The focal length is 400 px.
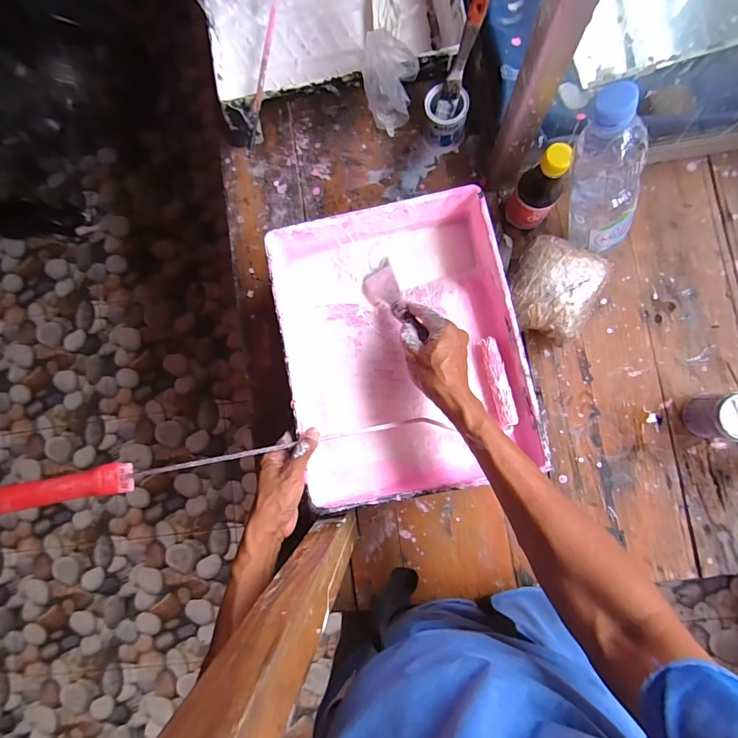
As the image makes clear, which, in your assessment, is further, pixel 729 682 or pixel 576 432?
pixel 576 432

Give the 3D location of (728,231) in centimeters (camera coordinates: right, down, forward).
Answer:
(47.6, -18.2, 53.0)

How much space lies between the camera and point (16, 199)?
145.1 cm

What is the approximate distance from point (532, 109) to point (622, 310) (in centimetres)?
28.6

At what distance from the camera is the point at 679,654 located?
258mm

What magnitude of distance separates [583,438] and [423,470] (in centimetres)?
22.7

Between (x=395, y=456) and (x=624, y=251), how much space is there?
41.4 centimetres

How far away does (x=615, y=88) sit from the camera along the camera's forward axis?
1.095 ft

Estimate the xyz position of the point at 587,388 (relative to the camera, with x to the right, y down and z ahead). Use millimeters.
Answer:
(291, 26, 534)

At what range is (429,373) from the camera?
40.8 centimetres

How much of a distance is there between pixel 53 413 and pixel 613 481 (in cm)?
167.9

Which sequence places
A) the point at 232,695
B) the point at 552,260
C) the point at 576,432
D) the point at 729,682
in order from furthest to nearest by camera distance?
the point at 576,432 → the point at 552,260 → the point at 729,682 → the point at 232,695

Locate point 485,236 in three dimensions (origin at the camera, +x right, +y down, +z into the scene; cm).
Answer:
(14.2, -16.1, 48.9)

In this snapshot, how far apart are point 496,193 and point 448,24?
0.25m

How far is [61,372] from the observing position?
1.42 meters

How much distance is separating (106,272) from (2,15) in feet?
2.28

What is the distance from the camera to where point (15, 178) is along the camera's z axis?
1.42 metres

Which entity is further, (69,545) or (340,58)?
(69,545)

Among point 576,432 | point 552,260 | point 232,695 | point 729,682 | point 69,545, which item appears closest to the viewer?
point 232,695

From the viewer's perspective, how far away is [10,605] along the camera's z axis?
138.0cm

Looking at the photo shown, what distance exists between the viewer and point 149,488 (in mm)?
1324

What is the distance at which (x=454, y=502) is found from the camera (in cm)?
54.2
